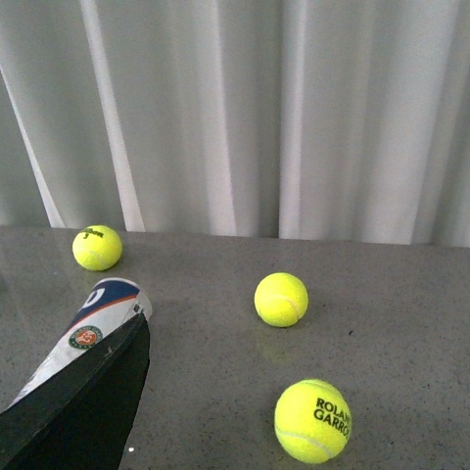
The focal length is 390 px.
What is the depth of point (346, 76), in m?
0.566
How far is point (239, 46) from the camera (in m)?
0.534
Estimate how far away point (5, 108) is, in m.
0.617
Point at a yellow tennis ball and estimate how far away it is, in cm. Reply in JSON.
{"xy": [313, 416], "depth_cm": 31.9}
